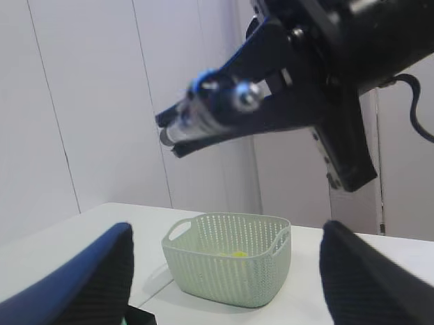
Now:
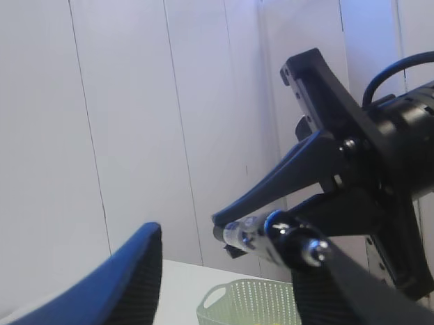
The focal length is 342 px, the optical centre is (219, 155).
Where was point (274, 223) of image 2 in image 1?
moved
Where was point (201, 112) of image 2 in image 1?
[165, 55]
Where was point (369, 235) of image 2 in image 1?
[315, 129]
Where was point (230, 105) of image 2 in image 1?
[196, 48]
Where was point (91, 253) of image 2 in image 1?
[56, 200]
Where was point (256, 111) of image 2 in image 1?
[223, 56]
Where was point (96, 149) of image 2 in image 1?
[52, 93]
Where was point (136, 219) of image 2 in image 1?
[101, 166]
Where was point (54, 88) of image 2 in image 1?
[0, 24]
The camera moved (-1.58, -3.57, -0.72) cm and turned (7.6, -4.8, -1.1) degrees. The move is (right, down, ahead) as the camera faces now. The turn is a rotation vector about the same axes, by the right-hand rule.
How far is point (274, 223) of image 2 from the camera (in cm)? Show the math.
In image 1: it moved, so can't triangulate
Estimated depth ≈ 10.6 cm
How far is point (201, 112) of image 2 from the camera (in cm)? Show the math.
In image 1: (165, 55)
Lens distortion: small
With the camera's turn undone = (165, 55) rotated by (-7.6, 4.8, 1.1) degrees = (197, 103)
Parallax in y = 103 − 112 = -9 px, too small to triangulate
Estimated depth ≈ 147.1 cm
